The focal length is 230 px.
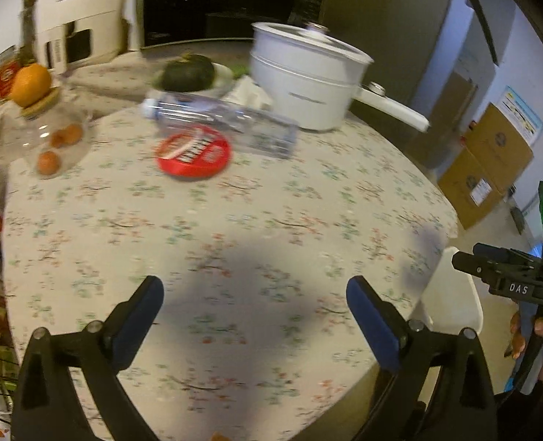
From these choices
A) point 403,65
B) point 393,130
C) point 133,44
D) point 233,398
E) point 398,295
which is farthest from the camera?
point 393,130

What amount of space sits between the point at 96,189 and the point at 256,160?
242 mm

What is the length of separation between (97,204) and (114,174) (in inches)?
2.23

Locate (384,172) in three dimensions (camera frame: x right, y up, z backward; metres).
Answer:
(0.219, 0.091, -0.391)

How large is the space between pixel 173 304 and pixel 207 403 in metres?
0.10

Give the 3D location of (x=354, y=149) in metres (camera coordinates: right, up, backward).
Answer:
(0.165, 0.138, -0.410)

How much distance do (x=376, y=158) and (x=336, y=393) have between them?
1.350ft

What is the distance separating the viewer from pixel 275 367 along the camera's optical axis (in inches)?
7.15

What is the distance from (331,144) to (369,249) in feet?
0.72

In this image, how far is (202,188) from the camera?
28.3 centimetres

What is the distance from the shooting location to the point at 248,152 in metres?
0.34

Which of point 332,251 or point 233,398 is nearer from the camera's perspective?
point 233,398

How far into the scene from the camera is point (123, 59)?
0.32 m

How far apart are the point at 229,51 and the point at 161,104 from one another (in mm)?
305

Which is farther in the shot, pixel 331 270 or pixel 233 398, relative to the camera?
pixel 331 270

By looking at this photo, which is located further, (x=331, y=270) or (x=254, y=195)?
(x=254, y=195)

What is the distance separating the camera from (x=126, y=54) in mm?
335

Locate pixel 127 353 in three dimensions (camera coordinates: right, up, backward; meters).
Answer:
(-0.054, -0.052, -0.062)

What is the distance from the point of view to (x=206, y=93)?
295 millimetres

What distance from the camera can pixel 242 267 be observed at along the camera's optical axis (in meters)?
0.23

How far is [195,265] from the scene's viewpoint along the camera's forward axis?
0.22 meters

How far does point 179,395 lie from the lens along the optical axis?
5.71 inches

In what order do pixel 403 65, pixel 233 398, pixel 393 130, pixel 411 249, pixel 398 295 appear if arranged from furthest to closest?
pixel 393 130, pixel 403 65, pixel 411 249, pixel 398 295, pixel 233 398
